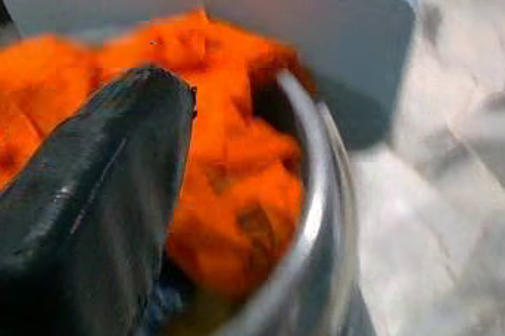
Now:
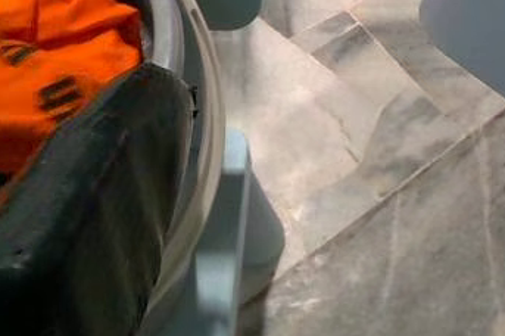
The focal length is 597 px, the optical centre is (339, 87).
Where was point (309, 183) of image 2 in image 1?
[407, 299]
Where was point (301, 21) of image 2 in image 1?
[404, 135]
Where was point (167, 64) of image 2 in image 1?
[322, 195]
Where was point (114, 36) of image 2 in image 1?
[282, 167]
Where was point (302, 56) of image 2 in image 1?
[404, 169]
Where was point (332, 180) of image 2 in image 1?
[429, 298]
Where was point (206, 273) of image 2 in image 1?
out of view
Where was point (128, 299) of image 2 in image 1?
on the gripper
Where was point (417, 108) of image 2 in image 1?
out of view
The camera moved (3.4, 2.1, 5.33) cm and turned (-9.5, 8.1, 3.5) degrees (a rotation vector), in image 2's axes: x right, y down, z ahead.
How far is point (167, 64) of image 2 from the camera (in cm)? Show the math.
Same point in image 1: (322, 195)
Lens distortion: small
With the camera's turn undone = (322, 195) rotated by (9.5, -8.1, -3.5) degrees = (241, 99)
Shift in x = 241 - 167 = 74 px
Pixels from centre = 241 - 339 = -98 px
Depth = (focal length × move right - pixels from centre × move ahead) / shift = (597 × 3.4 - (-98) × 5.33) / 74 = (2029.8 - (-522.34)) / 74 = 2552.14 / 74 = 34.5 cm
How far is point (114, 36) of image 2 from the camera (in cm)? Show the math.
Same point in image 1: (282, 167)
Lens distortion: small
With the camera's turn undone = (282, 167) rotated by (9.5, -8.1, -3.5) degrees = (198, 74)
Shift in x = 198 - 114 = 84 px
Pixels from centre = 198 - 339 = -141 px
Depth = (focal length × move right - pixels from centre × move ahead) / shift = (597 × 3.4 - (-141) × 5.33) / 84 = (2029.8 - (-751.53)) / 84 = 2781.33 / 84 = 33.1 cm
